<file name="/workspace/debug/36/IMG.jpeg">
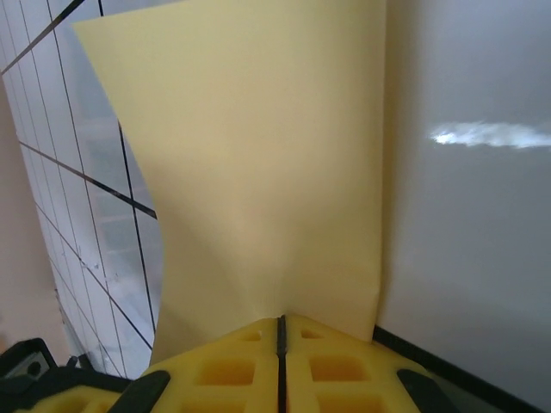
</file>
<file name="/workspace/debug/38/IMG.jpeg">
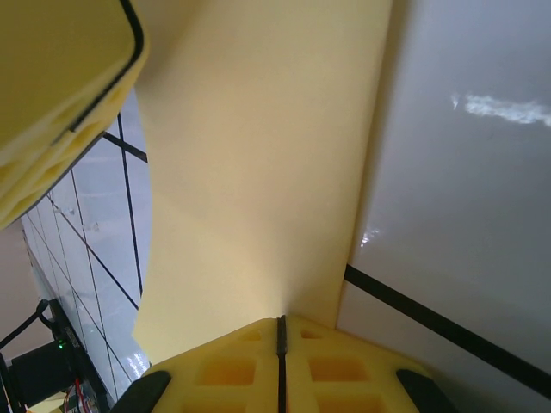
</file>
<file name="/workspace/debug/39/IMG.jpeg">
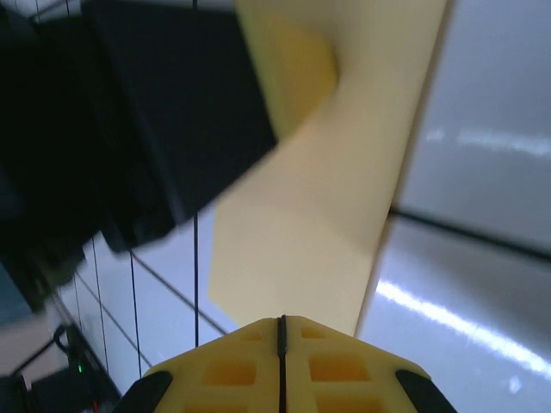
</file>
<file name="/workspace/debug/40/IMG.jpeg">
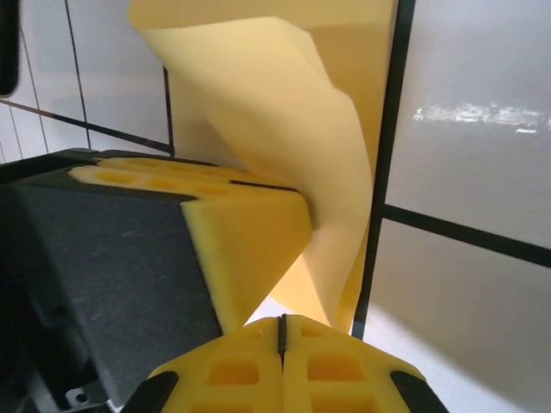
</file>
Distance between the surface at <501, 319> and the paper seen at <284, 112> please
From the surface at <501, 319> to the paper seen at <284, 112> it is 7.6 cm.
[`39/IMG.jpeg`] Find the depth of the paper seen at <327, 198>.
Measured from the camera, the paper seen at <327, 198> is 12.7 cm away.
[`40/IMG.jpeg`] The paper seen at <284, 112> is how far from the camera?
Relative to the camera, the paper seen at <284, 112> sits at a depth of 10.0 cm.
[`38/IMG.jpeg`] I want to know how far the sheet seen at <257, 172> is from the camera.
The depth of the sheet seen at <257, 172> is 8.9 cm.
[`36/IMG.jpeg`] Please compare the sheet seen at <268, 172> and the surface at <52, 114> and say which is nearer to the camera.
Comparing the sheet seen at <268, 172> and the surface at <52, 114>, the smaller distance from the camera belongs to the sheet seen at <268, 172>.
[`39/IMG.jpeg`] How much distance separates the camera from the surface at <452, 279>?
The surface at <452, 279> has a depth from the camera of 10.0 cm.
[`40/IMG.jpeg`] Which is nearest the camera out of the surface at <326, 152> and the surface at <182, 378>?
Between the surface at <326, 152> and the surface at <182, 378>, the one closer to the camera is the surface at <182, 378>.
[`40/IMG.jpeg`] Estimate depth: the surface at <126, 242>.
The distance from the camera to the surface at <126, 242> is 7.4 cm.
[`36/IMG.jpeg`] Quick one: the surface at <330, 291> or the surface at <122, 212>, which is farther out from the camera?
Of the surface at <122, 212> and the surface at <330, 291>, the more distant from the viewpoint is the surface at <122, 212>.
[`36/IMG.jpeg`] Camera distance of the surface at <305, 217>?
The surface at <305, 217> has a depth from the camera of 8.1 cm.
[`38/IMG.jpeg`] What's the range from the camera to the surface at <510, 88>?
The surface at <510, 88> is at a depth of 4.5 cm.
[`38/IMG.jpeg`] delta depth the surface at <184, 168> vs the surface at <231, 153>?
The depth of the surface at <184, 168> exceeds that of the surface at <231, 153> by 2.2 cm.
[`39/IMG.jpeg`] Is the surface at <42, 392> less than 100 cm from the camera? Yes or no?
yes
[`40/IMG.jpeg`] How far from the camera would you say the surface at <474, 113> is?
The camera depth at the surface at <474, 113> is 7.0 cm.
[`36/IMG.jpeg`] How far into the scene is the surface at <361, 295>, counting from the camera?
The depth of the surface at <361, 295> is 7.4 cm.
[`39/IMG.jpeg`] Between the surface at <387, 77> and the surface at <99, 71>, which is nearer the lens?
Comparing the surface at <99, 71> and the surface at <387, 77>, the smaller distance from the camera belongs to the surface at <99, 71>.
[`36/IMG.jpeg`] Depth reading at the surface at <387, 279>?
From where the picture was taken, the surface at <387, 279> is about 6.8 cm away.
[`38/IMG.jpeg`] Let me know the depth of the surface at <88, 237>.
The image puts the surface at <88, 237> at a depth of 24.5 cm.
